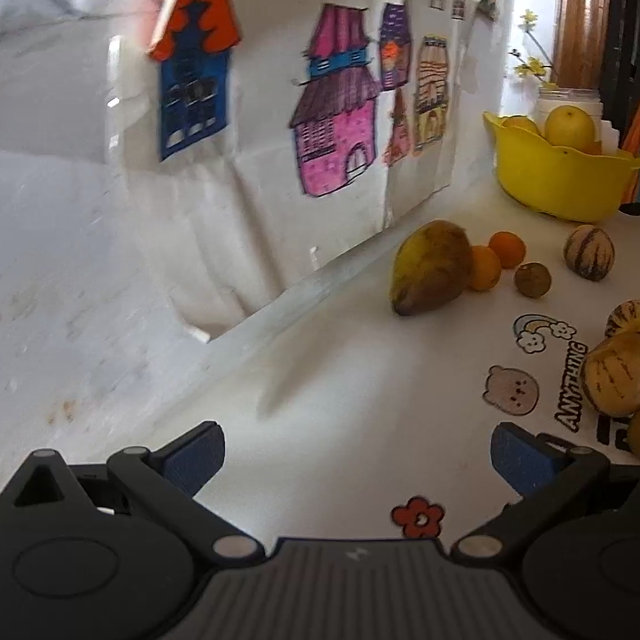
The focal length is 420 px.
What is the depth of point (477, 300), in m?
0.290
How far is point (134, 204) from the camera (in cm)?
13.2
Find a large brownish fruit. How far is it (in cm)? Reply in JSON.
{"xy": [618, 374], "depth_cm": 17.9}
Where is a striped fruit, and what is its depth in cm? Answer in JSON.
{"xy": [590, 247], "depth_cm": 32.0}
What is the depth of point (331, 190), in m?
0.229
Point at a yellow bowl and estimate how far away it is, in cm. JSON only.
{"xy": [568, 183], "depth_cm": 39.4}
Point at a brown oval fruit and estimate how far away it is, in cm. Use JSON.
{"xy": [530, 278], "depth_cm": 29.1}
